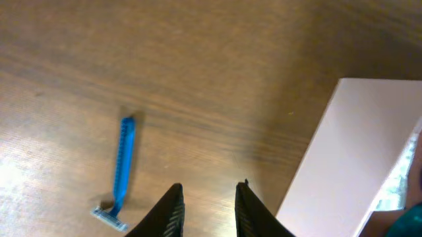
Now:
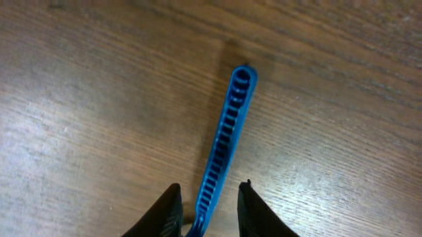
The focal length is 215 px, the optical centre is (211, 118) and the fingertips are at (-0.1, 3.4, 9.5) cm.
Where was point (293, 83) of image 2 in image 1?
[155, 124]
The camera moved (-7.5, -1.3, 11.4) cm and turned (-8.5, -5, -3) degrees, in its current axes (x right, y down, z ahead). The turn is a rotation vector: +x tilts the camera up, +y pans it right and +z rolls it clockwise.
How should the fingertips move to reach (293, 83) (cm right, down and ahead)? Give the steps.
Match in image 1: (155, 124)
Lens distortion: small
With the camera's turn undone = (155, 124) rotated by (8.5, 5, 3) degrees = (175, 90)
Parallax in x = 175 - 293 = -118 px
Pixels from centre = 175 - 211 = -36 px
Depth = (focal length * move right - pixels from centre * move ahead) / parallax = (215 * (-7.5) - (-36) * 11.4) / (-118) = (-1612.5 - (-410.4)) / (-118) = -1202.1 / (-118) = 10.2 cm
Right of the camera = (x - centre x) * depth / focal length = (293 - 211) * 10.2 / 215 = 3.9 cm
Down from the camera = (y - centre y) * depth / focal length = (83 - 118) * 10.2 / 215 = -1.7 cm
Offset = (right, down, depth) - fingertips = (3.9, -1.7, 10.2) - (-0.1, 3.4, 9.5) = (4.0, -5.1, 0.7) cm
Would closing now pinch that exact spot? no
